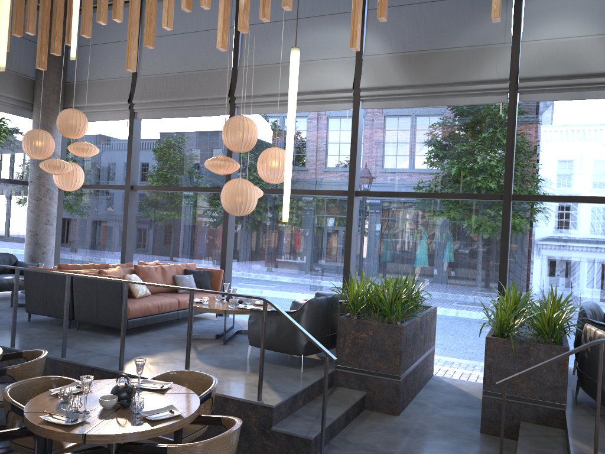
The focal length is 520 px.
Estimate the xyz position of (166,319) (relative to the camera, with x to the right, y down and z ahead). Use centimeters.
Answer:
(-182, 123, 699)

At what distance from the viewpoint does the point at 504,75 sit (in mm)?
6563

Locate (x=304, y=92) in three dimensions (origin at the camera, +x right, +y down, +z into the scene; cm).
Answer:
(3, -198, 773)

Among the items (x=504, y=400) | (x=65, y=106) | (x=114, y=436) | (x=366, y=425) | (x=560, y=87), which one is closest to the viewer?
(x=114, y=436)

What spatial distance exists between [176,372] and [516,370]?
3.02 metres

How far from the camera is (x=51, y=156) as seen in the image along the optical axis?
9.50 meters

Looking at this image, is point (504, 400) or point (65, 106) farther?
point (65, 106)

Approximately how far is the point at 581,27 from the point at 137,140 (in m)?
6.98

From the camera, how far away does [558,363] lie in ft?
15.2

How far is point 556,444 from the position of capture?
4.25 meters

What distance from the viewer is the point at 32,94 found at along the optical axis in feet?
31.6

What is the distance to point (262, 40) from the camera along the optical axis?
26.7ft

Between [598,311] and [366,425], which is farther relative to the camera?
[598,311]

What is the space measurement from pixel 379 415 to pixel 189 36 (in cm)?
668

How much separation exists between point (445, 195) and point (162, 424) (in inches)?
194

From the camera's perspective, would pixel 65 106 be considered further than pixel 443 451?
Yes

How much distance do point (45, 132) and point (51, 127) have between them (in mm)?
1419

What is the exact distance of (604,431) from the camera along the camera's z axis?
4100 mm

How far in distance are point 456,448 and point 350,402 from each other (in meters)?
1.02

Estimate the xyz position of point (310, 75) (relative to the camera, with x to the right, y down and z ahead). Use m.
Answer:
(0.12, -2.24, 7.74)

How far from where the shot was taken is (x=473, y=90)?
22.2ft

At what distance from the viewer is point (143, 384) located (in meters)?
3.88

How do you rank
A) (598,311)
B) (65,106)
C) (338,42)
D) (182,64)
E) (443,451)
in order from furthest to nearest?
(65,106) > (182,64) > (338,42) > (598,311) > (443,451)
